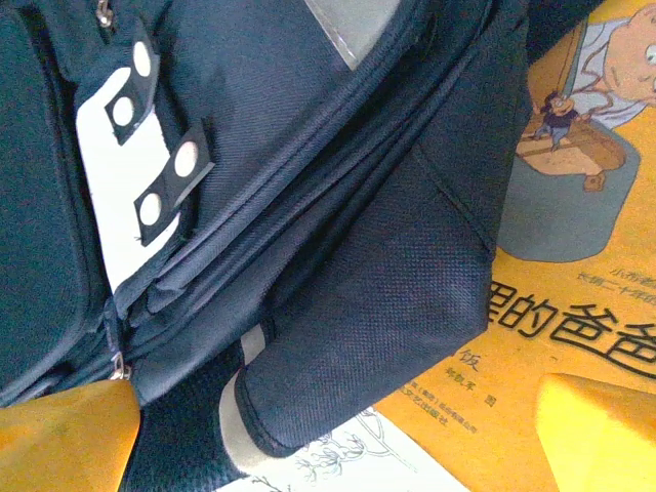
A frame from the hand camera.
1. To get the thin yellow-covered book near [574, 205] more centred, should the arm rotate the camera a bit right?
yes
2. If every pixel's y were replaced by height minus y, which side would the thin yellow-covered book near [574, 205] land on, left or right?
right
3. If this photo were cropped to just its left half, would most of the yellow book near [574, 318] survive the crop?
no
